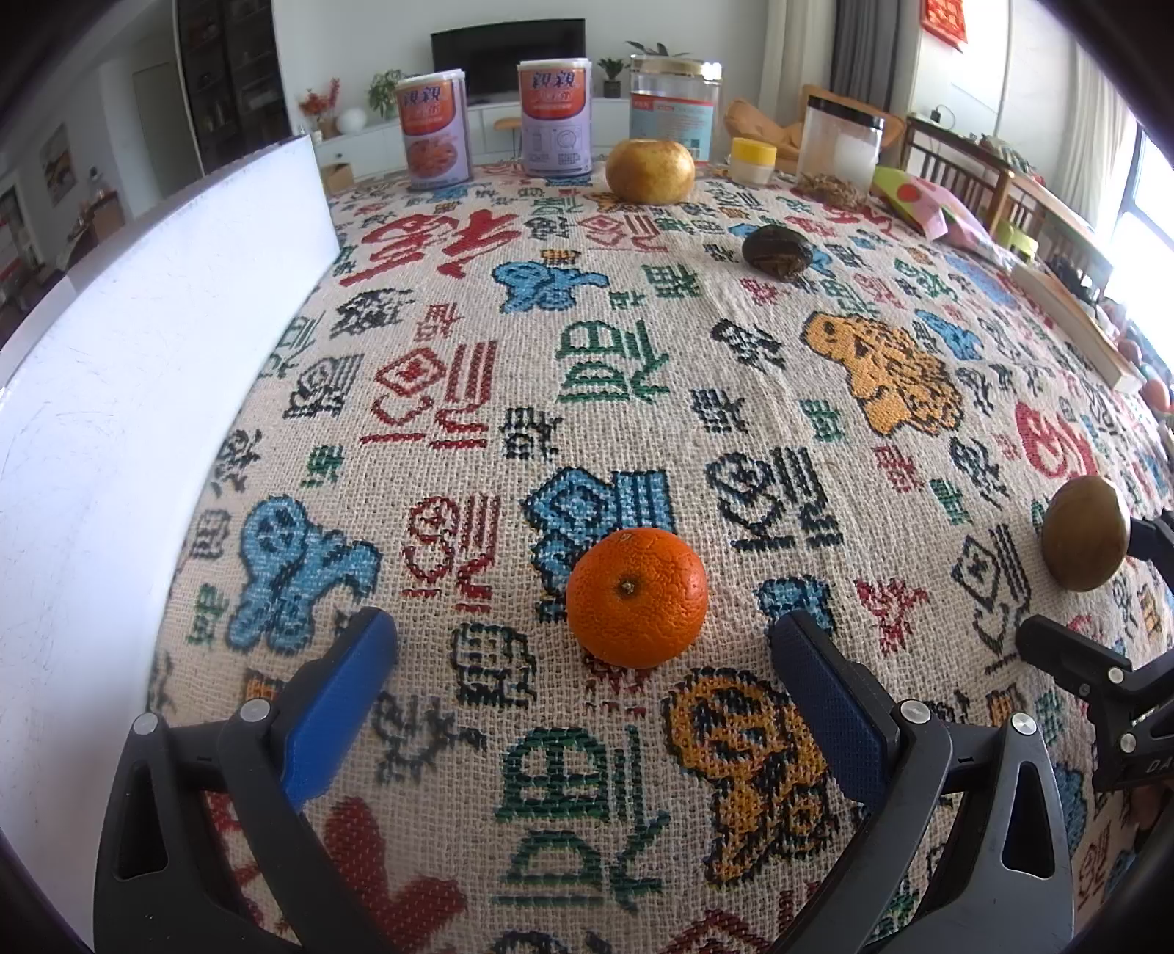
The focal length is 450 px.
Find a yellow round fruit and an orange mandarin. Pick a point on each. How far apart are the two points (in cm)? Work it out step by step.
Yellow round fruit: at (650, 171), depth ≈ 26.4 cm
Orange mandarin: at (637, 596), depth ≈ 9.3 cm
Offset across the image ≈ 25.0 cm
Depth offset = 26.4 - 9.3 = 17.1 cm
Total distance = sqrt(offset across the image^2 + depth offset^2) = sqrt(25.0^2 + 17.1^2) = 30.3 cm
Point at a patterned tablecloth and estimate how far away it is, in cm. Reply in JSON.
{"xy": [588, 368], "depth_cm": 17.4}
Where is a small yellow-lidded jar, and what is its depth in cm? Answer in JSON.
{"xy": [753, 160], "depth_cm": 33.1}
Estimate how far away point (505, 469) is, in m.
0.14
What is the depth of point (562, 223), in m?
0.27
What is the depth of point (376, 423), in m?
0.16
